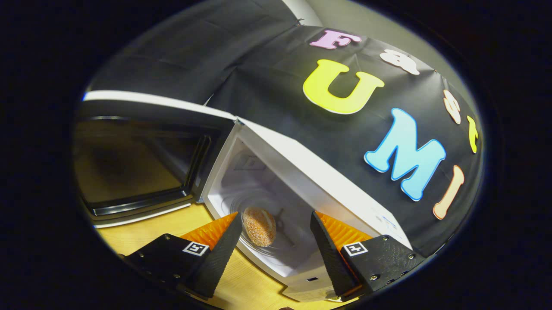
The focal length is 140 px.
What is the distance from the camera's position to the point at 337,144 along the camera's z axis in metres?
0.482

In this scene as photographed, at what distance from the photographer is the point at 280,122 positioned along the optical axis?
599mm

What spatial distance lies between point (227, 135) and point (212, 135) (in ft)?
0.112

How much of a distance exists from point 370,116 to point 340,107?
127mm

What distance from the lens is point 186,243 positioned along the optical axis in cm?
6.2

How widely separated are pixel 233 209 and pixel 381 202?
1.609 ft

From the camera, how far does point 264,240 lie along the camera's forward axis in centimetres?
22.8

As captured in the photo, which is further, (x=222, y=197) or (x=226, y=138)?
(x=222, y=197)

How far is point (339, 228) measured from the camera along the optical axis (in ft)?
0.329

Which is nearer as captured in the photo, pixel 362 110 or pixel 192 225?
pixel 192 225

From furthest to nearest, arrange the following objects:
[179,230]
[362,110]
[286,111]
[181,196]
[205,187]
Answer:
[286,111] > [362,110] > [205,187] > [181,196] > [179,230]

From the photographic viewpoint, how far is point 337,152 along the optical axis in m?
0.479

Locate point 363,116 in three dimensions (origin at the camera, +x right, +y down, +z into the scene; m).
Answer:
(0.339, -0.183, 0.434)

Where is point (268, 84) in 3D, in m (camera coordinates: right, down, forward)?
(-0.039, -0.437, 0.620)

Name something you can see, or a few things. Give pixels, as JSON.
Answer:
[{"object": "white microwave", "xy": [327, 181]}]

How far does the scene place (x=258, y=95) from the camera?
0.641 metres

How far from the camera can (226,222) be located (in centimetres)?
11.4

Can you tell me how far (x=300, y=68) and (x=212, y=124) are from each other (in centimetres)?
64.0
